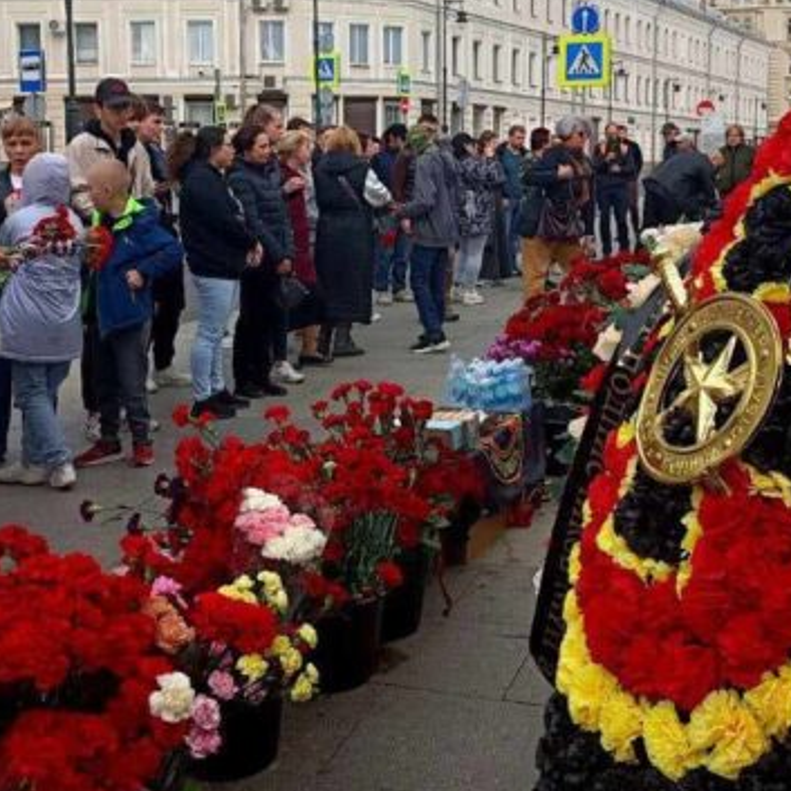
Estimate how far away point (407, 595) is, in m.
4.406
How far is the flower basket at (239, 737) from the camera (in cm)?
341.2
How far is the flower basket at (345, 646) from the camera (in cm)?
396.1
